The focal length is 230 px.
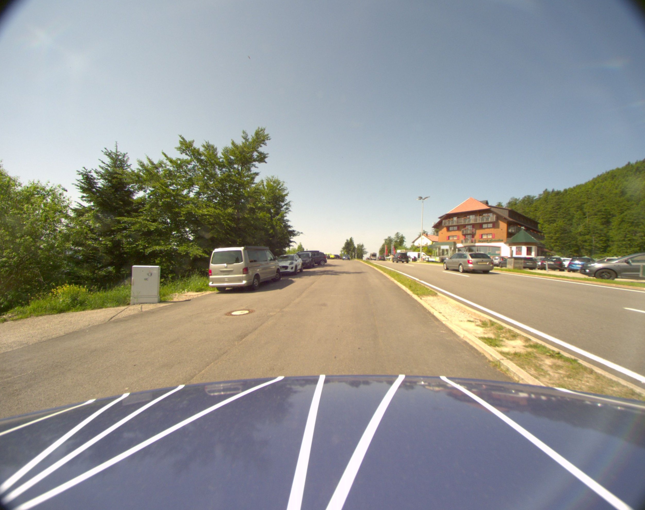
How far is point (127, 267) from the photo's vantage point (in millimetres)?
15336

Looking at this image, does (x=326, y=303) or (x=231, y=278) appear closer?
(x=326, y=303)

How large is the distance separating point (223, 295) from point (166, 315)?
10.1ft

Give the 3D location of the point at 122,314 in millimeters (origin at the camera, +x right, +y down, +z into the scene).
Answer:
(-6213, 1848, 7267)

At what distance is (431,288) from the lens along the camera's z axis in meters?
10.1

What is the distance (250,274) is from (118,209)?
10.00 metres

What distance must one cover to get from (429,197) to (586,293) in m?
31.7

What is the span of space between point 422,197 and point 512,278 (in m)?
27.1

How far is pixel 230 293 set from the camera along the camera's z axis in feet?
35.6

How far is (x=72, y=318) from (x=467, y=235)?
81.6 m

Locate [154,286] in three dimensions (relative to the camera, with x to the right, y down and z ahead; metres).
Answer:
(-5.86, 1.10, 8.21)

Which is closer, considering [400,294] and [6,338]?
[6,338]

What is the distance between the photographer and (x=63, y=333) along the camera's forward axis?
561 centimetres

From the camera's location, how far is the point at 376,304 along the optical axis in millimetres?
7507

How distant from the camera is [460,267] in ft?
53.3

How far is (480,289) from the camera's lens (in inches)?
381

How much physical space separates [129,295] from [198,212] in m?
5.93

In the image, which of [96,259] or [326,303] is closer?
[326,303]

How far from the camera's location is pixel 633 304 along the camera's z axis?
22.4 feet

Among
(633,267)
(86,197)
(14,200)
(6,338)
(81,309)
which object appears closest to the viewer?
(6,338)

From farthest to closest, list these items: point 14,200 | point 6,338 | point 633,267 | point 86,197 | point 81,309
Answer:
point 86,197 > point 633,267 > point 14,200 > point 81,309 > point 6,338

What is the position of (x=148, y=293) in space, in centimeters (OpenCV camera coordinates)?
(-607, 134, 817)

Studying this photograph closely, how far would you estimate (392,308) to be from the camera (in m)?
7.00
